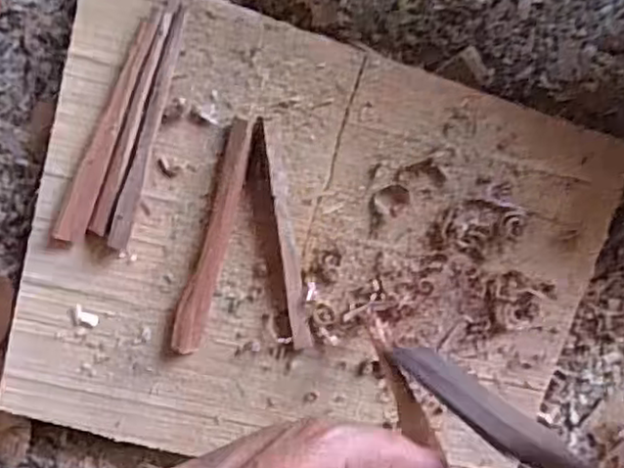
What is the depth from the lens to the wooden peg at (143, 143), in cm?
28.9
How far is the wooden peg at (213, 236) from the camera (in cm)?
29.9
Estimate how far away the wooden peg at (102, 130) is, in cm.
28.8
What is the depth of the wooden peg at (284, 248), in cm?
29.9
